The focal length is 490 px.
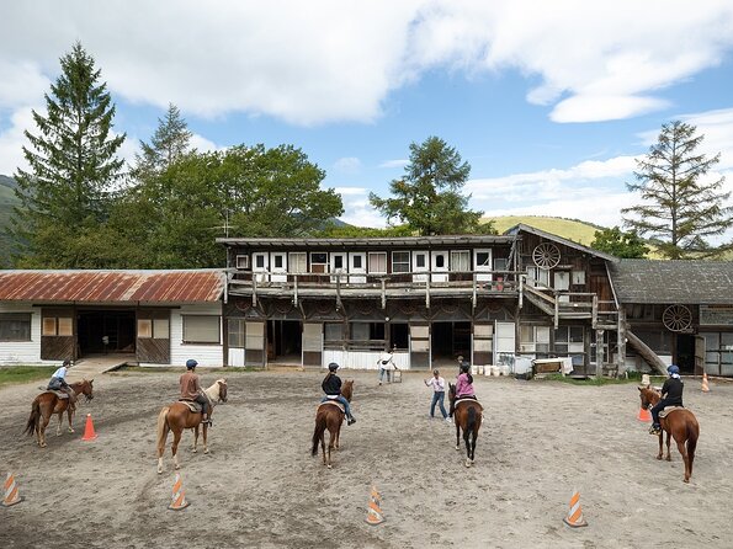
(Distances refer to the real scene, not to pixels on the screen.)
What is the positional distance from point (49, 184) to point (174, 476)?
133ft

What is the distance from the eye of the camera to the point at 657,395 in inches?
563

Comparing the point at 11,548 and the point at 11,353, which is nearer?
the point at 11,548

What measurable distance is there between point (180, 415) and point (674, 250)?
41.3 m

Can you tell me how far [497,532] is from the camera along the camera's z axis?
8.80 meters

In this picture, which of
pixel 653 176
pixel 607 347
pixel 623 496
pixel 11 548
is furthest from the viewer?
pixel 653 176

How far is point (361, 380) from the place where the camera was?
2383 centimetres

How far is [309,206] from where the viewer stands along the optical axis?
47.7 metres

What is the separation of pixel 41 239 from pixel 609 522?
134 feet

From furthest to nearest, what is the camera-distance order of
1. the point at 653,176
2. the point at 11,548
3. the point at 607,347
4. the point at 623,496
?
the point at 653,176, the point at 607,347, the point at 623,496, the point at 11,548

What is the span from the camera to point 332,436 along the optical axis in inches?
478

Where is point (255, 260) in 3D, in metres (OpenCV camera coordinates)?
(-6.77, -0.87, 30.18)

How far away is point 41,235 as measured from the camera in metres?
37.2

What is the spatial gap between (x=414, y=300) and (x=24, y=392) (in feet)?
61.5

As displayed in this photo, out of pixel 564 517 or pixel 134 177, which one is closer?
pixel 564 517

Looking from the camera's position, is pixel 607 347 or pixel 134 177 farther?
pixel 134 177

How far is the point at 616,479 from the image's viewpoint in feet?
36.5

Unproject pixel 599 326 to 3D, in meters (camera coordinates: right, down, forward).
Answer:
(12.20, 2.74, 25.12)

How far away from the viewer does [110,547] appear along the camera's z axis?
8.58 metres

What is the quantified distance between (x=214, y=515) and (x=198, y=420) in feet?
11.1

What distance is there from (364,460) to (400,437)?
2190 millimetres

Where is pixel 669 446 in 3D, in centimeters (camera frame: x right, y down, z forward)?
(786, 445, 1237)

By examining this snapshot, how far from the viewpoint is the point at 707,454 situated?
41.7ft
